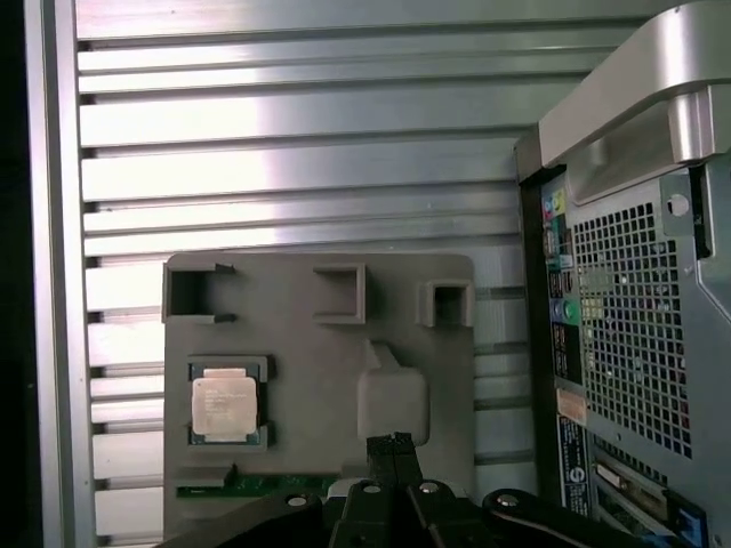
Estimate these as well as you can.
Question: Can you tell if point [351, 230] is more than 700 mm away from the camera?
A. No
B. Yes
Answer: A.

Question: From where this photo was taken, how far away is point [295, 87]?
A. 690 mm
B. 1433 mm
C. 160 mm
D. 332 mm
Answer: D.

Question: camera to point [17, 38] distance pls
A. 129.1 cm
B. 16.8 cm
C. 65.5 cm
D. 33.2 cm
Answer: D.

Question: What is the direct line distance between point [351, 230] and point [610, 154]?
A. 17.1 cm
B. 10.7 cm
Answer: A.

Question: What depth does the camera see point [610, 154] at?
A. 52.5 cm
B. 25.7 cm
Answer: B.

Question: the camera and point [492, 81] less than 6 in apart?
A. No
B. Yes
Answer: A.

